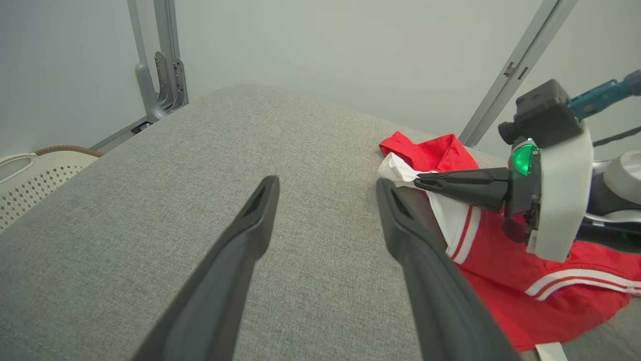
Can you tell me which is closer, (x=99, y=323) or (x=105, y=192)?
(x=99, y=323)

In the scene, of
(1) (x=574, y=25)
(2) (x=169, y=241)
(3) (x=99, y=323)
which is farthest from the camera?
(1) (x=574, y=25)

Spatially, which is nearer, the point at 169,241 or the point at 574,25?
the point at 169,241

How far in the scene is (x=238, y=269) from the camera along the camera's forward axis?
0.227 feet

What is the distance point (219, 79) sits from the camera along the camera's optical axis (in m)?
0.773

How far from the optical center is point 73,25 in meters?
0.478

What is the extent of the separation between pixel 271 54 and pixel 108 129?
485mm

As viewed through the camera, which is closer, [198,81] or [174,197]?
[174,197]

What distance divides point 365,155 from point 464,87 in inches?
19.28

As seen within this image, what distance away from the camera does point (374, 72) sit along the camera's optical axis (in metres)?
0.673

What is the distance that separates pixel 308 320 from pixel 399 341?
7.3cm

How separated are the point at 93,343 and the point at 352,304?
0.184 m

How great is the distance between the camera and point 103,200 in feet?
0.733

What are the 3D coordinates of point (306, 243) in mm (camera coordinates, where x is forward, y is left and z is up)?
(229, 12, -64)

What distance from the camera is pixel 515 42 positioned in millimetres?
565

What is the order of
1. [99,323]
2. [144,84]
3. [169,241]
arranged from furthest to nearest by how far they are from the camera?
[144,84] > [169,241] > [99,323]

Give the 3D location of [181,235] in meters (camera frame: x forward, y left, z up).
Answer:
(0.212, 0.120, -0.053)

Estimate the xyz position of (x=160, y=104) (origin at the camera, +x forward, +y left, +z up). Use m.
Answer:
(0.772, 0.507, 0.225)

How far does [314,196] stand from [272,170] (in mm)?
60

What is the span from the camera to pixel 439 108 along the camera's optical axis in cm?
69.8

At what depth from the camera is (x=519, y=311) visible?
21.5 cm

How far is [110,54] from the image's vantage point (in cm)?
57.9

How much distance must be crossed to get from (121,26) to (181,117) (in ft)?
1.577
